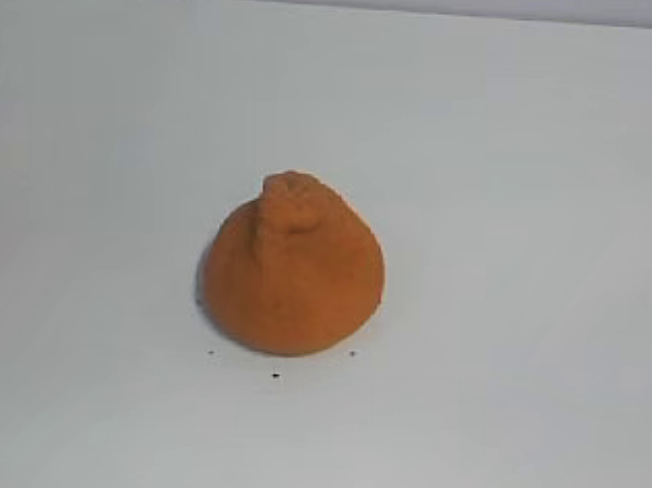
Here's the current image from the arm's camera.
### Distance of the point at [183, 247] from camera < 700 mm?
Yes.

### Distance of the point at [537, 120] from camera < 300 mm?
No.

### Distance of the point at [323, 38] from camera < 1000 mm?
Yes.

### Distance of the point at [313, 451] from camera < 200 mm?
No.

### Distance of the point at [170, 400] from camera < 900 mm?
Yes.

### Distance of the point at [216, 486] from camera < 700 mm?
Yes.

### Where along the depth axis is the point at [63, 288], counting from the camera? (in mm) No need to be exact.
About 514 mm.

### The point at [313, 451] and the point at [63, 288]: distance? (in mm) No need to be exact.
About 159 mm.

